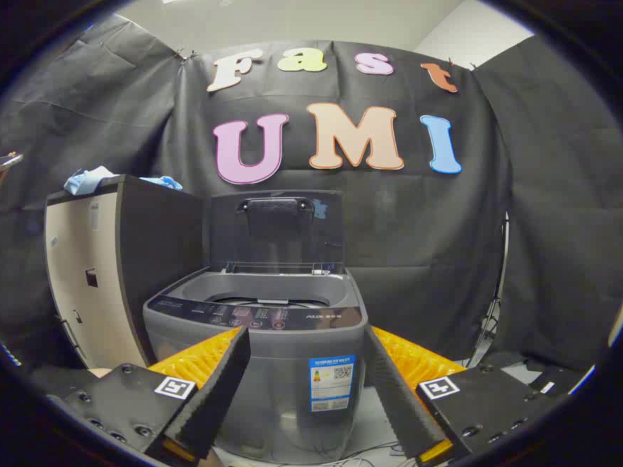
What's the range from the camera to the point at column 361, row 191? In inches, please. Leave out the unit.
28.8
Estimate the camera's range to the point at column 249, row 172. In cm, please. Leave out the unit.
75.9
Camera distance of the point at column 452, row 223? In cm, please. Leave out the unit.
71.3
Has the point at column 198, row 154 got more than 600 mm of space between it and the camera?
yes
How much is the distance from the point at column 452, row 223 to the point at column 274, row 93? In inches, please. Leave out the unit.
34.1
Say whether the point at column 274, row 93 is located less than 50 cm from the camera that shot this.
no
